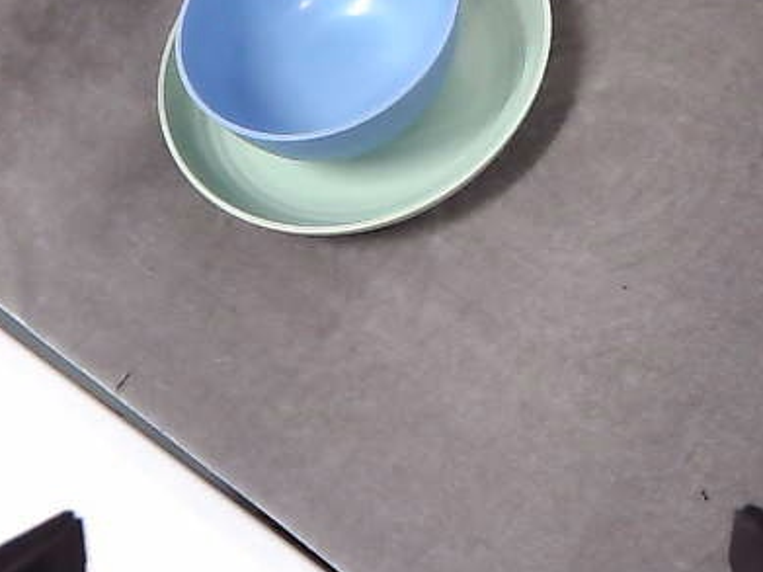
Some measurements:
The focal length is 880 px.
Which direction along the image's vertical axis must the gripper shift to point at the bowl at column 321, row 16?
up
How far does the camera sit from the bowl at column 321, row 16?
~45.5 centimetres
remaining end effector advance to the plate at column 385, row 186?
~31.4 centimetres
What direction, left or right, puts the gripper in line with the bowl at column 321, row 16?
left
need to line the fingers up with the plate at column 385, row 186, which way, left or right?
left
